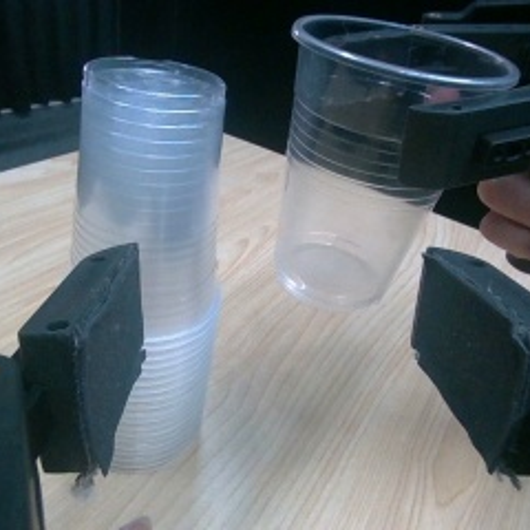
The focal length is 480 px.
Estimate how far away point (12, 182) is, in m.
0.478
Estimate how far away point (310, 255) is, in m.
0.178
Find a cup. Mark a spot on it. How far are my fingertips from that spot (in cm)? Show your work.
Where the fingertips would meet: pixel (277, 297), depth ≈ 11.4 cm
Cup: pixel (380, 67), depth ≈ 12.6 cm
Forward = object depth − fingertip depth = 12.6 − 11.4 = 1.2 cm
Right of the fingertips ≈ 2.9 cm
Down from the fingertips ≈ -6.0 cm
Straight-line distance = √(forward² + right² + down²) = √(1.2² + 2.9² + (-6.0)²) = 6.8 cm
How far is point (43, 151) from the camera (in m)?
2.006
